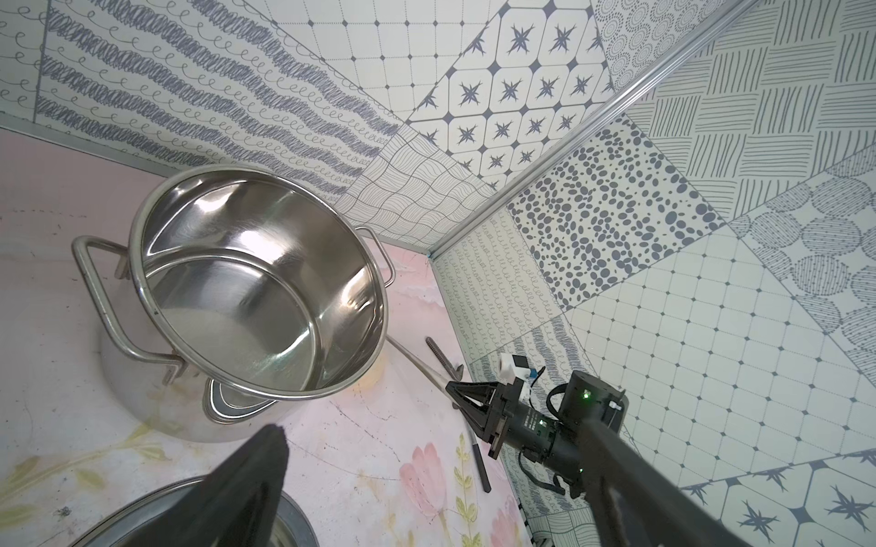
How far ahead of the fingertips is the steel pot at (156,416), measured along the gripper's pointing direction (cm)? Approximately 14.6 cm.
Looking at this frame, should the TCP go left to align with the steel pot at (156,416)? yes
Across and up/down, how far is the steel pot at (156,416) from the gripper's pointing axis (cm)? Left by 27.3 cm and down by 17.3 cm.
